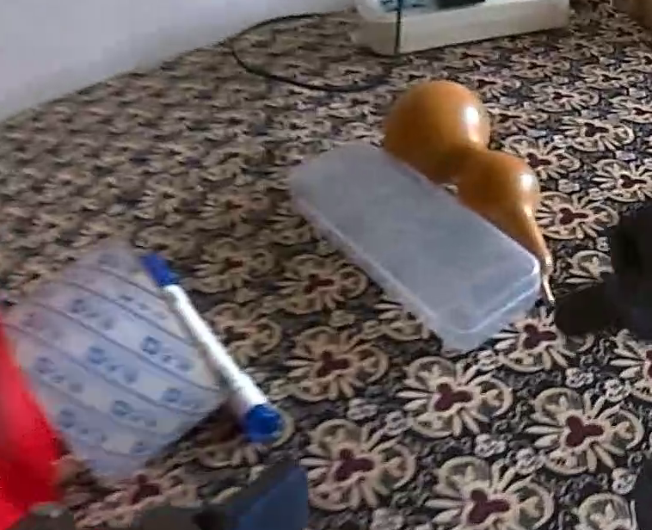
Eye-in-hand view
> What's the z-distance of the brown gourd at pixel [460, 149] from the camera, in cm?
About 30.7 centimetres.
> What's the z-distance of the patterned roll at pixel [116, 355] from the camera, in cm?
About 20.8 centimetres.
> What's the z-distance of the spot at [452, 370] from the camera, in cm?
About 25.6 centimetres.
> What's the z-distance of the white power strip at pixel [502, 16] from the camera, in cm?
About 45.5 centimetres.
> What's the z-distance of the patterned tablecloth at pixel [546, 415] from the camera, in cm?
About 23.0 centimetres.
> What's the z-distance of the spot at [375, 210] from the camera, in cm?
About 30.5 centimetres.
> How far from the camera would you say the spot at [50, 49] is, in cm?
54.6 centimetres.
> How far is the spot at [236, 485] from me, looking through this camera, in cm?
About 23.7 centimetres.
